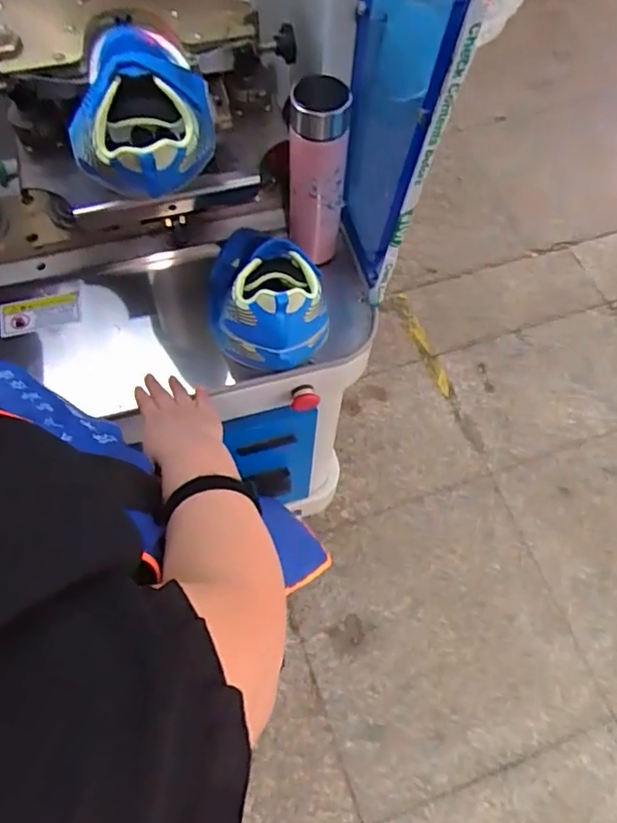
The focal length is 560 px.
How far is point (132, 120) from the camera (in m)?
0.55
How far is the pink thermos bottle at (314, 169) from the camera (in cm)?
67.4
